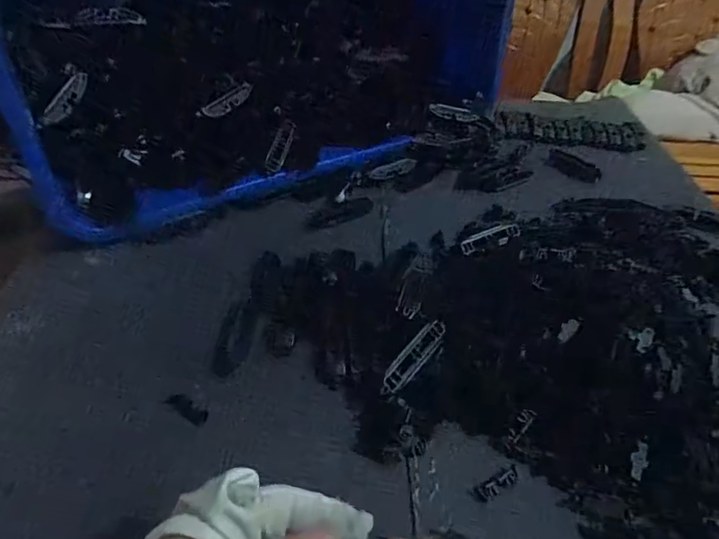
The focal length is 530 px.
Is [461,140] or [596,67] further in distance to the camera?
[596,67]

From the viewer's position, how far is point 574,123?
0.811 metres

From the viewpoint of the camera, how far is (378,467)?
38.8 cm

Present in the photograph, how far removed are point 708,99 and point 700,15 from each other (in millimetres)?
259

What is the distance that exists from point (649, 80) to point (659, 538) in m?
1.476

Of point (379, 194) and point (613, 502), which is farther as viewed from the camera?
point (379, 194)

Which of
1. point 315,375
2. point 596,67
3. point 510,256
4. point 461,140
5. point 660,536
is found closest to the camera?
point 660,536

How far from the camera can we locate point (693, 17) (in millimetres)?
1429

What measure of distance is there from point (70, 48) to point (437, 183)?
45.9 centimetres

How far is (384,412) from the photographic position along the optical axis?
40.8 centimetres

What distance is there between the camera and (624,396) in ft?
1.298

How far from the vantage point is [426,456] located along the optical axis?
1.281 ft

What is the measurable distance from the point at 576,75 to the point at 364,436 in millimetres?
1463

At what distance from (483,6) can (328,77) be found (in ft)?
0.766

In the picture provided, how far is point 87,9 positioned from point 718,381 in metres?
0.736

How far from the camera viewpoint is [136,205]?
1.864ft

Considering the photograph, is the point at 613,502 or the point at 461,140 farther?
the point at 461,140

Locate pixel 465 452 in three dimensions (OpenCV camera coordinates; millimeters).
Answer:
(79, 137, 393)

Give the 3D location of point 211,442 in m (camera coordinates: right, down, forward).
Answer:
(-0.115, 0.134, 0.406)

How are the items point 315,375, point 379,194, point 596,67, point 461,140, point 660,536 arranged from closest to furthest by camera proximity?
point 660,536
point 315,375
point 379,194
point 461,140
point 596,67

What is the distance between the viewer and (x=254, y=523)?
257 millimetres

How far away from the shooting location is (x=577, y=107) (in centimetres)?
85.4

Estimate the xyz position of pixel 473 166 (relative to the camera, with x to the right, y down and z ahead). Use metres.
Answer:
(0.153, -0.140, 0.710)
